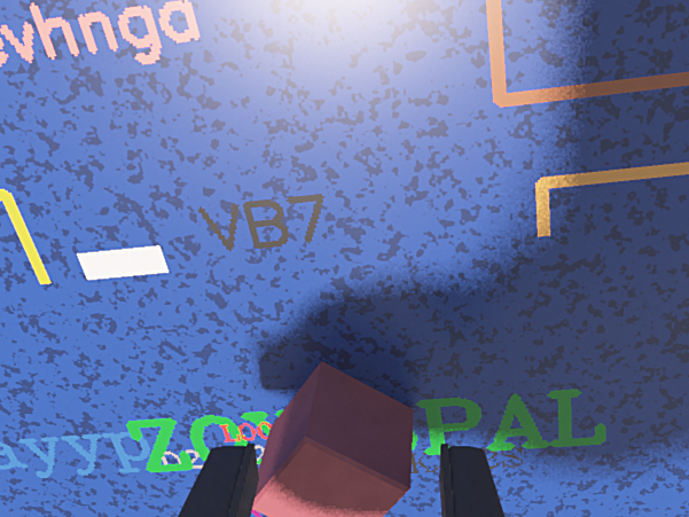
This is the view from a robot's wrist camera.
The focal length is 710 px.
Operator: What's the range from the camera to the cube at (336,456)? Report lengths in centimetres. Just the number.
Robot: 15
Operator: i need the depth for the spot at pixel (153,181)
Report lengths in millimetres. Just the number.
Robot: 147
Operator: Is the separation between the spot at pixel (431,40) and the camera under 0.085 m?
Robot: No.
